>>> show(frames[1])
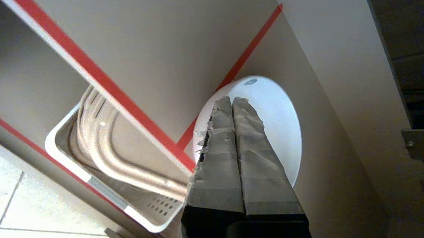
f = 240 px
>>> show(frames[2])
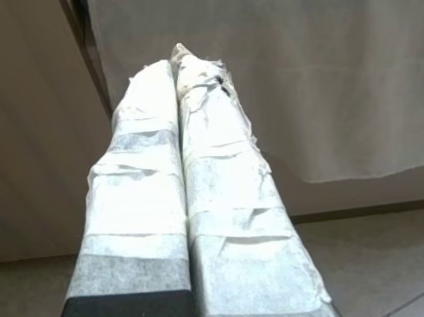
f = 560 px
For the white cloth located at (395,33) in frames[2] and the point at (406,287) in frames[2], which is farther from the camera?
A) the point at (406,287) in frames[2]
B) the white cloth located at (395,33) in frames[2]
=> A)
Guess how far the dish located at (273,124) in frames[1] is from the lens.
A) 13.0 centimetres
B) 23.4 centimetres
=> B)
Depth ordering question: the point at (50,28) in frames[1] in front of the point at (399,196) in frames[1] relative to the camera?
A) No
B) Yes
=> B)
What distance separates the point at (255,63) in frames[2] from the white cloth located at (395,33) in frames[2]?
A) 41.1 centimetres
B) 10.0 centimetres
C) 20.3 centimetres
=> B)
